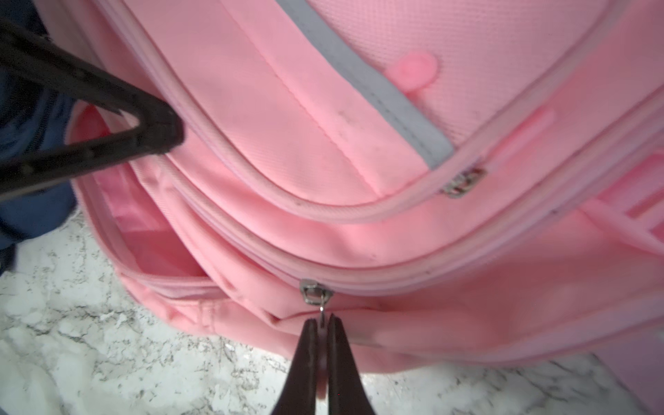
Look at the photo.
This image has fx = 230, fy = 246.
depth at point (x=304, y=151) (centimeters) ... 9
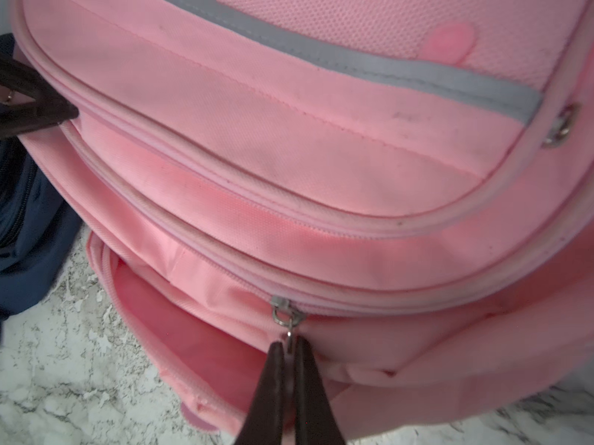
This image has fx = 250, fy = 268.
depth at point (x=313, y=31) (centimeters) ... 7
